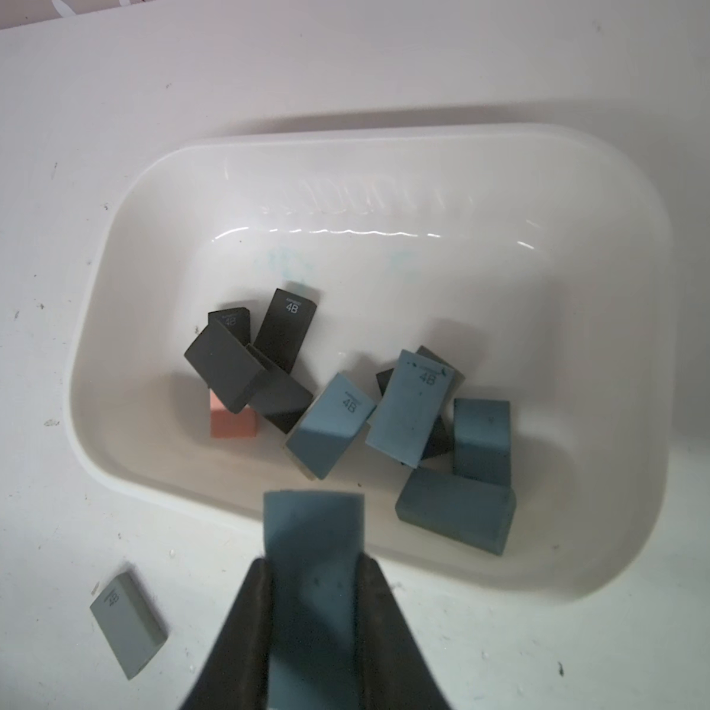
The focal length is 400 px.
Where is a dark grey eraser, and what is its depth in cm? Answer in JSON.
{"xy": [120, 610], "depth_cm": 22.5}
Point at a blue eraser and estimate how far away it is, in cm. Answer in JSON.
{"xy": [329, 425], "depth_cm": 19.6}
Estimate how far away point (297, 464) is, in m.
0.214
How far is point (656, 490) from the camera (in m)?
0.121
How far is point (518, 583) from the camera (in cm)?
13.0
